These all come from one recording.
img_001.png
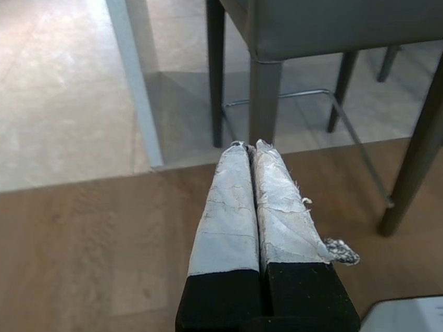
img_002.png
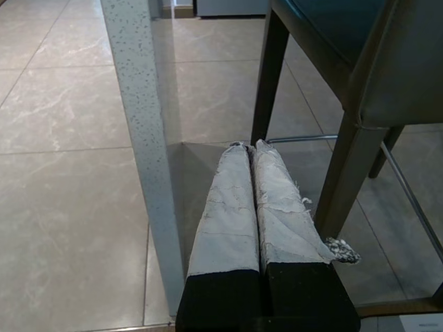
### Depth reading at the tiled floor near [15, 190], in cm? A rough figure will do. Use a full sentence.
The range from the camera to the tiled floor near [15, 190] is 100 cm.

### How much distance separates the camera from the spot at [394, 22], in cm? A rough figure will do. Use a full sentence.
Seen from the camera, the spot at [394, 22] lies at a depth of 30 cm.

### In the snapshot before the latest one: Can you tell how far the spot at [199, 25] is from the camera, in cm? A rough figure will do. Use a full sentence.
In camera coordinates, the spot at [199, 25] has a depth of 185 cm.

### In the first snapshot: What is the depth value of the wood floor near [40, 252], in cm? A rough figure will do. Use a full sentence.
Looking through the camera, the wood floor near [40, 252] is about 87 cm away.

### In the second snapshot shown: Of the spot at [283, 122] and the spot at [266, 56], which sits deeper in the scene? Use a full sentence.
Seen from the camera, of the spot at [283, 122] and the spot at [266, 56] the further one is the spot at [283, 122].

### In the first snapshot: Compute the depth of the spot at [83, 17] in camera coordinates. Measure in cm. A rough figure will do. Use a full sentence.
The depth of the spot at [83, 17] is 201 cm.

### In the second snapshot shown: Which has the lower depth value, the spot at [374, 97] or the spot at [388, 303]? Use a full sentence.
Between the spot at [374, 97] and the spot at [388, 303], the one closer to the camera is the spot at [374, 97].

